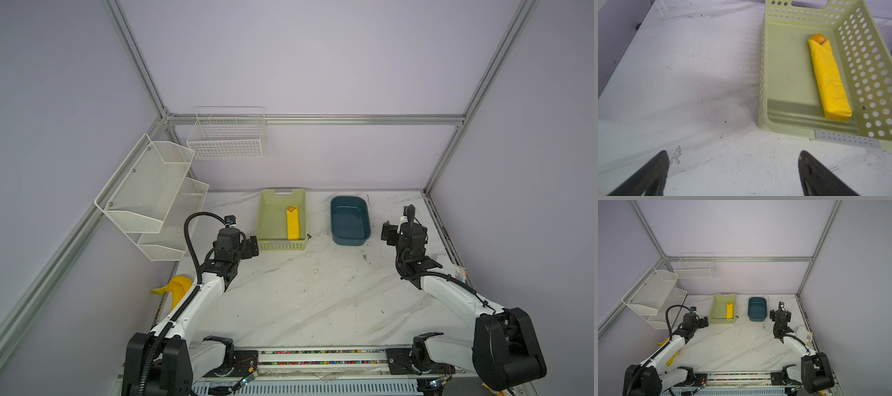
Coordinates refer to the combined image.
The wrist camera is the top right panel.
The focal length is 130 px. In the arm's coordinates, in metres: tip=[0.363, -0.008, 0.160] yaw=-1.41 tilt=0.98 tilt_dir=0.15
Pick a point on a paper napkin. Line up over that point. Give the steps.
Paper napkin: pixel (829, 79)
Spot straight below the gripper: (732, 161)
Gap right in the picture ≈ 0.196 m
Gap up in the picture ≈ 0.132 m
Picture right, in the arm's axes = (cos(yaw), sin(yaw)) = (cos(-1.41), sin(-1.41)) = (0.160, -0.987)
Picture up, in the arm's axes = (-sin(yaw), cos(yaw)) = (0.987, 0.160)
Move = gap right * picture right + gap up * picture up = 0.196 * (0.160, -0.987) + 0.132 * (0.987, 0.160) = (0.162, -0.172) m
Goal = tip + move = (0.363, -0.008) + (0.162, -0.172) = (0.525, -0.180) m
Distance to move = sqrt(0.162^2 + (-0.172)^2) = 0.236 m
Lined up before moving (within 0.02 m)? 0.236 >= 0.02, so no
